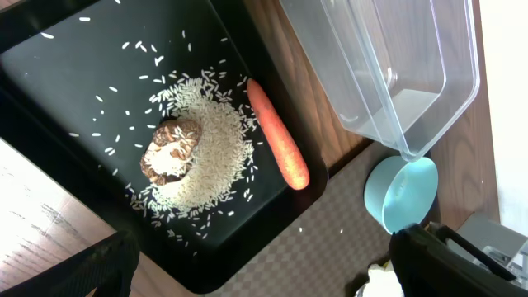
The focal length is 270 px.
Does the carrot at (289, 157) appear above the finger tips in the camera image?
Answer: Yes.
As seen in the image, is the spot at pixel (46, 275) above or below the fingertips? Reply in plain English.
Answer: In the image, the spot at pixel (46, 275) is below the fingertips.
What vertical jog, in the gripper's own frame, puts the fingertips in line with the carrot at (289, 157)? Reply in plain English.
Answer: The up/down offset of the carrot at (289, 157) from the tool axis, in the gripper's own frame, is 63 millimeters down.
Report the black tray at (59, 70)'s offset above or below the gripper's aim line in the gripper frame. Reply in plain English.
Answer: In the gripper's frame, the black tray sits relative to its pointing line, up or down, at 38 millimeters up.
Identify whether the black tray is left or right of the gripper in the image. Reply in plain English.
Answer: Horizontally, the black tray is offset from the gripper to the left.
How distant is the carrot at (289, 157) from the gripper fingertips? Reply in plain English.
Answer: The Euclidean distance from the gripper fingertips to the carrot is 196 millimeters.
